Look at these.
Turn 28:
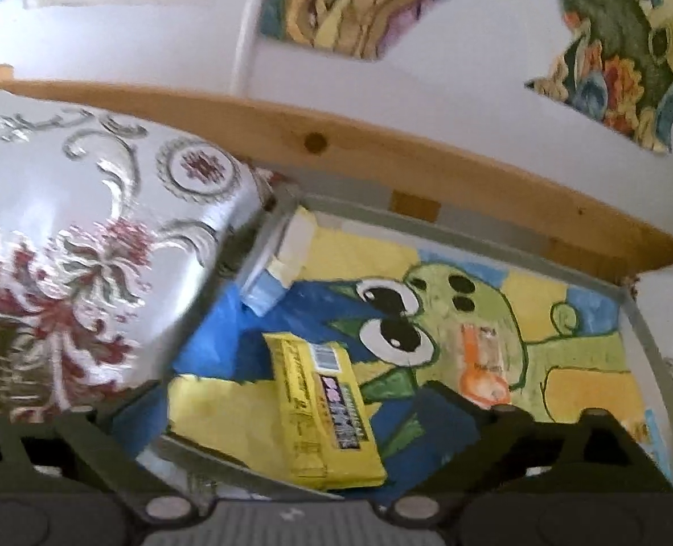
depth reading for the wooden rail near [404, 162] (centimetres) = 38
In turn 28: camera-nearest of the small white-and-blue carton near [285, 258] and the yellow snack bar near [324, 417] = yellow snack bar
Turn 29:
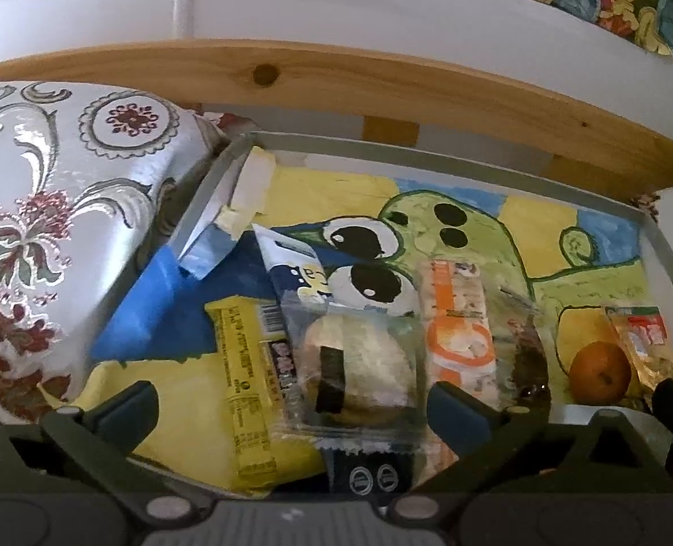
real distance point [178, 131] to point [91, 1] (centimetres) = 22
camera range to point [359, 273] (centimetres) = 25
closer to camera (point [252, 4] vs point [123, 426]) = point [123, 426]
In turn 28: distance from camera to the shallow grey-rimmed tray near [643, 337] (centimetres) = 31
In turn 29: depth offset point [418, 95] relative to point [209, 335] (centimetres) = 10
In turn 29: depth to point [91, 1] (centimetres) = 30
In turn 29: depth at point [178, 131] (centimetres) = 26
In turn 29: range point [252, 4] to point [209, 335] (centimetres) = 30
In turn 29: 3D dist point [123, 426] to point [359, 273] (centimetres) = 18
